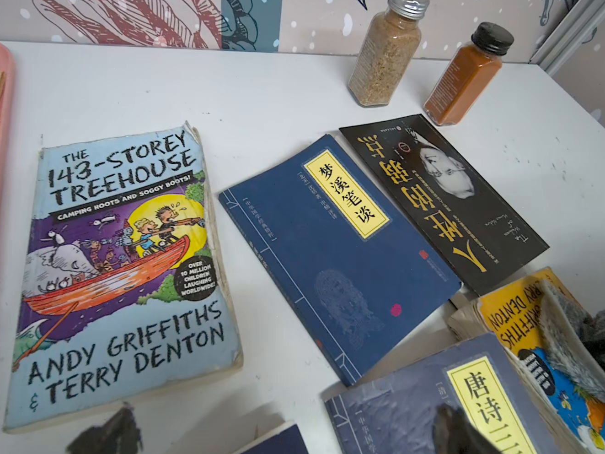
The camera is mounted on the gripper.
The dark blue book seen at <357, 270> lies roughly 19 cm from the fingertips.
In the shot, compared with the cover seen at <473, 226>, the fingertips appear lower.
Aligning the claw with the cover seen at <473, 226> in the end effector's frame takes 20 cm right and 4 cm down.
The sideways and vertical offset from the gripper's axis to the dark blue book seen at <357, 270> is 7 cm right and 5 cm down.
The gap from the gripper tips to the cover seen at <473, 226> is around 31 cm.
